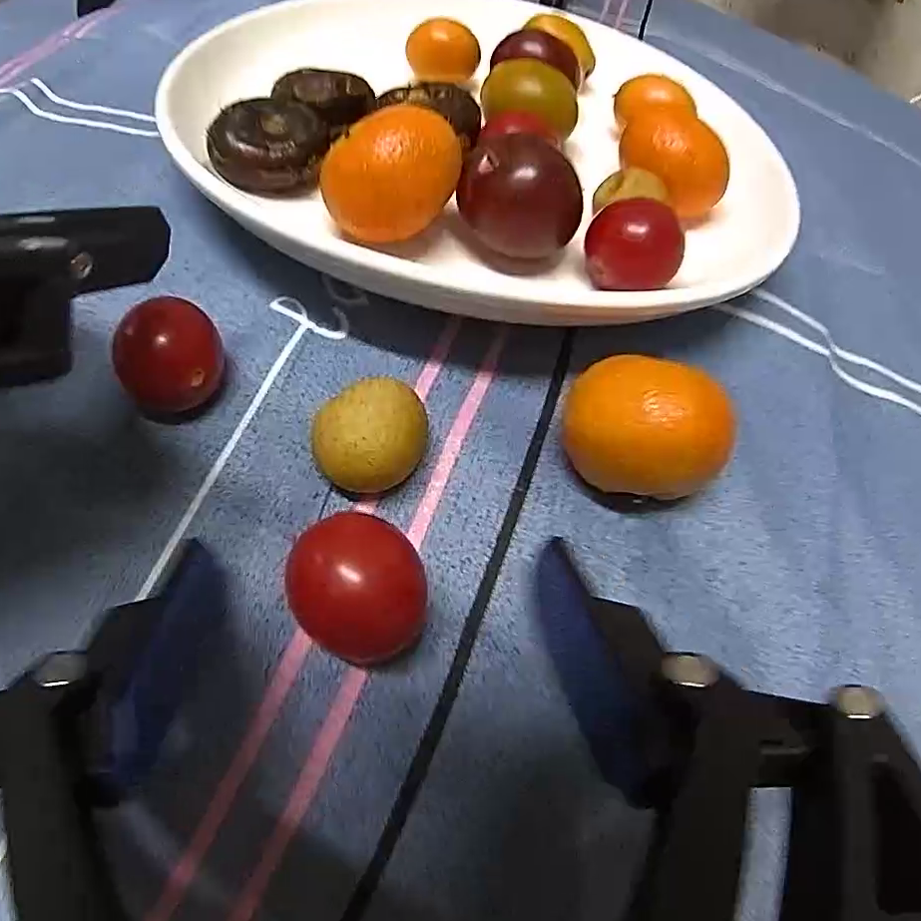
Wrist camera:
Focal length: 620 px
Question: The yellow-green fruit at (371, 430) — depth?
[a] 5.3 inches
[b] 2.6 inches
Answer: a

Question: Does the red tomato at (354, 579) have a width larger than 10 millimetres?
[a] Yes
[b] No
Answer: a

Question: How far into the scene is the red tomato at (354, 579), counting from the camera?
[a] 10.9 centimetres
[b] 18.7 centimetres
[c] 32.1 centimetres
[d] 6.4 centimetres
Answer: a

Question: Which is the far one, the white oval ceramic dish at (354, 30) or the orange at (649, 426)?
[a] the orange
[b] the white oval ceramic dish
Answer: b

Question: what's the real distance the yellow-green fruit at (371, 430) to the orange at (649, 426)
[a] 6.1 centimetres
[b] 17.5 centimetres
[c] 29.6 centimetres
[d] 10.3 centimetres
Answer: a

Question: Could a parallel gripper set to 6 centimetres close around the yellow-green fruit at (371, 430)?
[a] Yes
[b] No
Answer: a

